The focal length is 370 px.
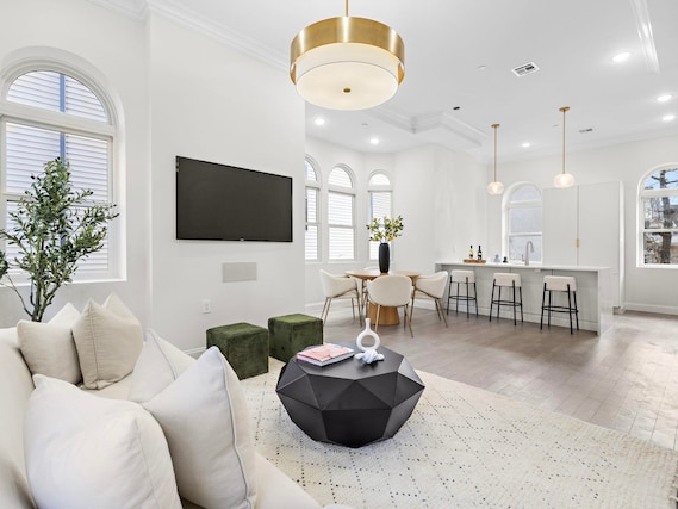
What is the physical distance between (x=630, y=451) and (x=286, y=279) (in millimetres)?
3391

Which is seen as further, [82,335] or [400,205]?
[400,205]

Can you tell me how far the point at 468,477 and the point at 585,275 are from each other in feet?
14.6

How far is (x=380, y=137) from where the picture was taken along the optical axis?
6.79 meters

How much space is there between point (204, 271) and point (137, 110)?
167 centimetres

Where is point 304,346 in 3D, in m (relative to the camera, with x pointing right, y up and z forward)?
(-0.34, -0.91, 3.63)

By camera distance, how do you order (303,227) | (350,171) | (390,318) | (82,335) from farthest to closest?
(350,171)
(390,318)
(303,227)
(82,335)

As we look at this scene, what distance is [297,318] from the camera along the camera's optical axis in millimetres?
3731

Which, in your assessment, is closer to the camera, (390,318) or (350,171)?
(390,318)

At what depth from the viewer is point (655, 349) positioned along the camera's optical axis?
166 inches

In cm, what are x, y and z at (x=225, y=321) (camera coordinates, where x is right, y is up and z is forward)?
(-121, -71, 391)

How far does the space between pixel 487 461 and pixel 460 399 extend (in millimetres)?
787

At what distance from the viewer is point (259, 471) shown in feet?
3.76

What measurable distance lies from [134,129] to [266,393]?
274cm

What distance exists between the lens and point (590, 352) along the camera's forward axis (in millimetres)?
4096

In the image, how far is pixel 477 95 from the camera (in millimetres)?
5287

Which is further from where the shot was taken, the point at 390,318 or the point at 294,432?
the point at 390,318

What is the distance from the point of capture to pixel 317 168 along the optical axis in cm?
700

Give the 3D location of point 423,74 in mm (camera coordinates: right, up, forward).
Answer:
(1061, 2268, 4653)

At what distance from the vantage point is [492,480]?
187cm

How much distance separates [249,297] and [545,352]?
3324mm

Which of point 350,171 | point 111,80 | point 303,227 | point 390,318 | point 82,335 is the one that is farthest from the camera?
point 350,171

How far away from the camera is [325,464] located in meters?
1.98
